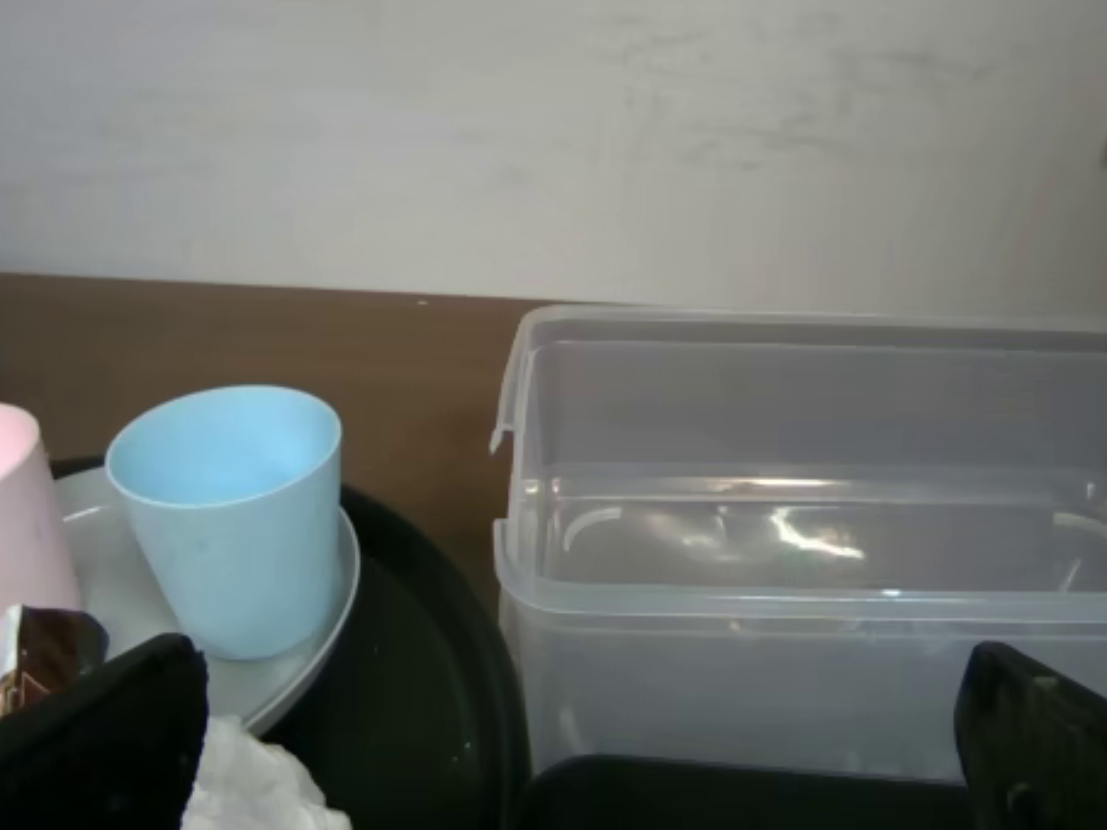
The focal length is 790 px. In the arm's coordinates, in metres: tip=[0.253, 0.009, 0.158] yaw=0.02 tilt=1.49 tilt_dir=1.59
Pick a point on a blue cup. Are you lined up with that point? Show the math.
Blue cup: pixel (225, 461)
Spot straight below the gripper: below the image
Error right in the image ≈ -0.133 m
Error up in the image ≈ 0.181 m
Image right, in the arm's axes = (cos(yaw), sin(yaw)) = (cos(0.02), sin(0.02)) = (1.000, 0.020)
Image up, in the arm's axes = (-sin(yaw), cos(yaw)) = (-0.020, 1.000)
Move = error right * image right + error up * image up = -0.133 * (1.000, 0.020) + 0.181 * (-0.020, 1.000) = (-0.137, 0.178) m
New position = tip + move = (0.253, 0.009) + (-0.137, 0.178) = (0.116, 0.187) m
Length of the move = sqrt((-0.137)^2 + 0.178^2) = 0.225 m
Lined up (within 0.02 m)? 0.225 >= 0.02, so no
